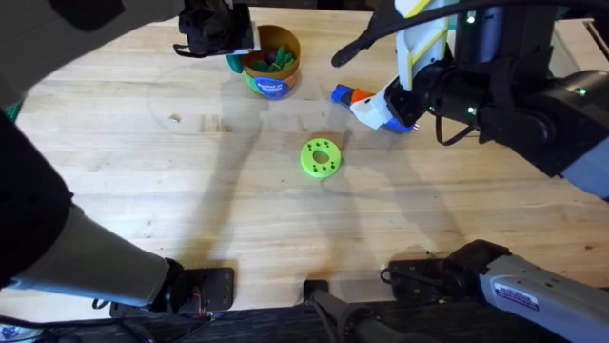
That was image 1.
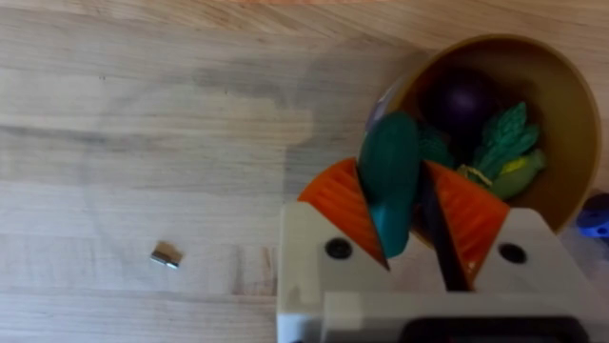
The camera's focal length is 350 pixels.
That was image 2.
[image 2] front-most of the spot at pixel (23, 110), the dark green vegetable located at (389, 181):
The dark green vegetable located at (389, 181)
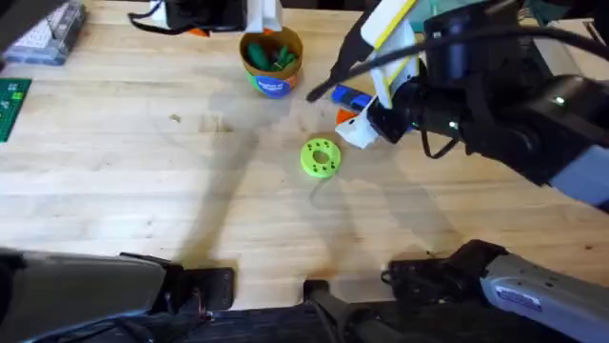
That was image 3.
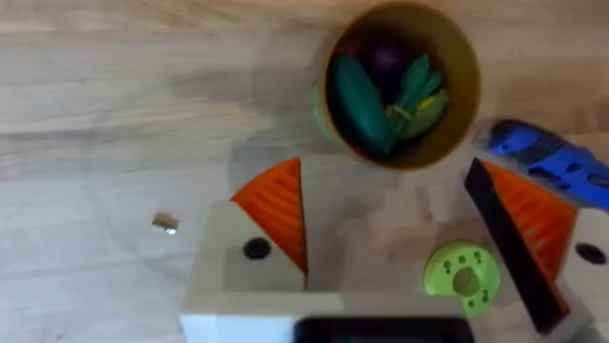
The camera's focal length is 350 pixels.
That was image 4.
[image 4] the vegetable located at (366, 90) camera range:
313 millimetres
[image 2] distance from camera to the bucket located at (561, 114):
240 millimetres
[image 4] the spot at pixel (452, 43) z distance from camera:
303 millimetres
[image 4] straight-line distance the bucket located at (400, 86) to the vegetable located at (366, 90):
44 millimetres
